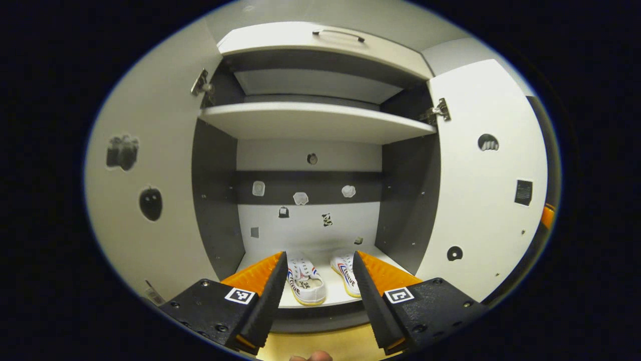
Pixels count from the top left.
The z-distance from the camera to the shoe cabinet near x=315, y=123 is 30.3 cm.
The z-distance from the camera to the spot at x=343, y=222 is 52.1 cm.
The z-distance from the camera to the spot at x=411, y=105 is 34.2 cm.
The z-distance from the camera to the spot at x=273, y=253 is 47.6 cm.
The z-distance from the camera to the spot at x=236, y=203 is 43.8 cm.
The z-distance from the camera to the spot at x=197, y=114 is 18.1 cm.
